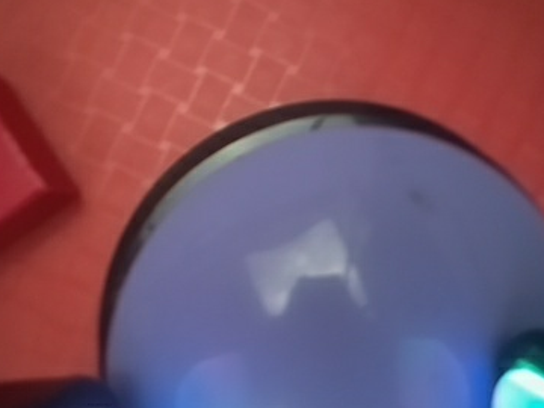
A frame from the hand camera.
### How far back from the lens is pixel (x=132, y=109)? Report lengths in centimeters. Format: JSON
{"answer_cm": 10.3}

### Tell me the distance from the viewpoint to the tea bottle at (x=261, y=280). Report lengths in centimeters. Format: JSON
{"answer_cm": null}

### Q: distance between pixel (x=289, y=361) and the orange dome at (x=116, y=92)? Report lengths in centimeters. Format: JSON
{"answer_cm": null}

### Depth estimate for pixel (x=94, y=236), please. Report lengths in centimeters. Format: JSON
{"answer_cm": 10.1}

